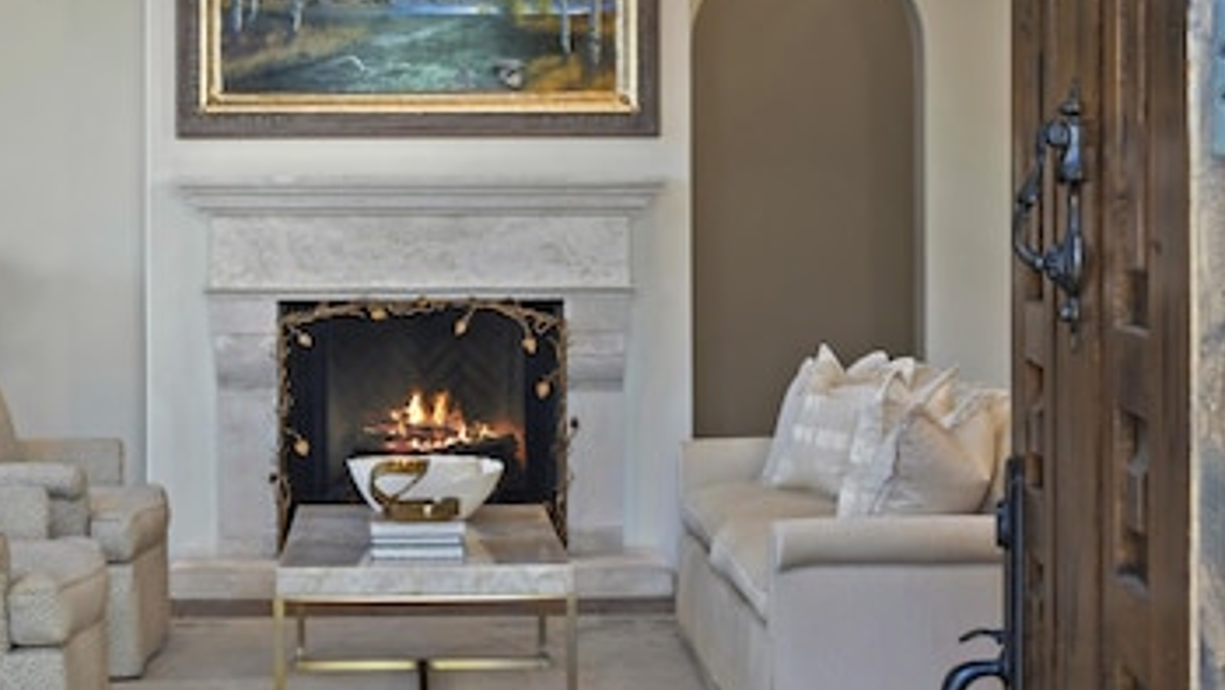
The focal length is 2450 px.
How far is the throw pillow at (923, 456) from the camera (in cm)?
577.0
